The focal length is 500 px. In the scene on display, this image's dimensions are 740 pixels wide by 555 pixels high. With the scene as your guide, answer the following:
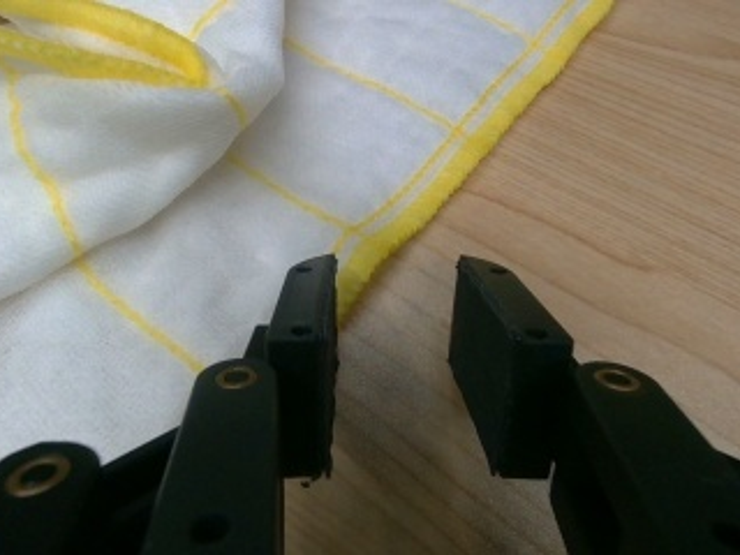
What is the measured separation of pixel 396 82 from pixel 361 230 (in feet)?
0.18

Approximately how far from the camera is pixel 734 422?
108mm

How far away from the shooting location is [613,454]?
5.6 cm

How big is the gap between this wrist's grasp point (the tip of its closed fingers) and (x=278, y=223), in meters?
0.04

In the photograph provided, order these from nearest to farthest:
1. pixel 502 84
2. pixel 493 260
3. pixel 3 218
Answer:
pixel 3 218 < pixel 493 260 < pixel 502 84

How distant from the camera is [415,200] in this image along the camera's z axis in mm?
130

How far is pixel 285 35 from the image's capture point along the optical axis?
0.16 metres

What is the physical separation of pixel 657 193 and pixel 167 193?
4.81 inches

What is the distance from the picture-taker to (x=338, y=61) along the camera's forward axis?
0.507ft

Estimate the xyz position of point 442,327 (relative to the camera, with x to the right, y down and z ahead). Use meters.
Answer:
(0.016, 0.011, 0.115)

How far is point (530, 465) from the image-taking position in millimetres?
77

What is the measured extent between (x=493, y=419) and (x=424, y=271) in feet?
0.17

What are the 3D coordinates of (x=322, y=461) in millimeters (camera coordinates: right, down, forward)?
(-7, 27, 73)

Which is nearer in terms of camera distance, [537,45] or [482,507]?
[482,507]

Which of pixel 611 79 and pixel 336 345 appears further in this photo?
pixel 611 79

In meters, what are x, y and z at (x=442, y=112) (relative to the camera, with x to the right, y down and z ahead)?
(0.021, -0.048, 0.145)

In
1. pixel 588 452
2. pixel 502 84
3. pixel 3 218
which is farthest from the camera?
pixel 502 84

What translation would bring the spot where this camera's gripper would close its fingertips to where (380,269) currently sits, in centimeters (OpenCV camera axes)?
(-0.1, -0.8, 0.9)

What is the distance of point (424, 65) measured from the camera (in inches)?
6.10

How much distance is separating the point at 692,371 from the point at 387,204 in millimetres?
79

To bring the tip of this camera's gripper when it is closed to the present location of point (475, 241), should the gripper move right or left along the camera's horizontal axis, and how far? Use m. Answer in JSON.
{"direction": "right", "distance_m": 0.023}

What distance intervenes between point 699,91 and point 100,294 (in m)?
0.18

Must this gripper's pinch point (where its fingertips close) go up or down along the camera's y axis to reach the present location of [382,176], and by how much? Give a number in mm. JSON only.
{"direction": "up", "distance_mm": 33}

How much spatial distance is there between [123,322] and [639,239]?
0.413 ft

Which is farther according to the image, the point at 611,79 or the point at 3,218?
the point at 611,79

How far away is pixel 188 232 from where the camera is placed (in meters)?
0.12

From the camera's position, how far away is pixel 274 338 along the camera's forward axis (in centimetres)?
6.8
